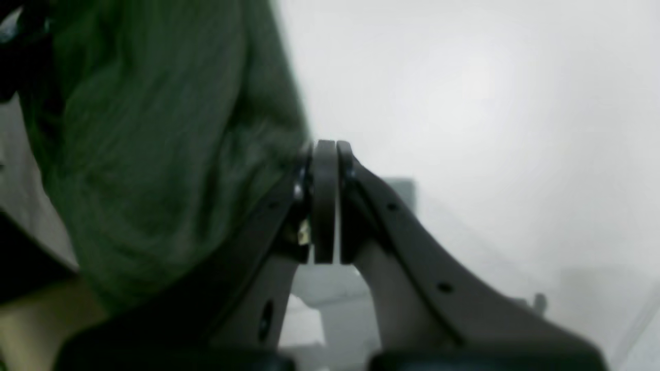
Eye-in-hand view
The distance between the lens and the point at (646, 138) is 11.9cm.
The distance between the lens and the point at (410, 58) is 14.2cm.
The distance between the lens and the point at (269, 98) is 16.1cm.
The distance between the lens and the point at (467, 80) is 13.6cm.
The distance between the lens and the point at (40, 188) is 25.5cm.
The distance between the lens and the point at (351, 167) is 9.8cm.
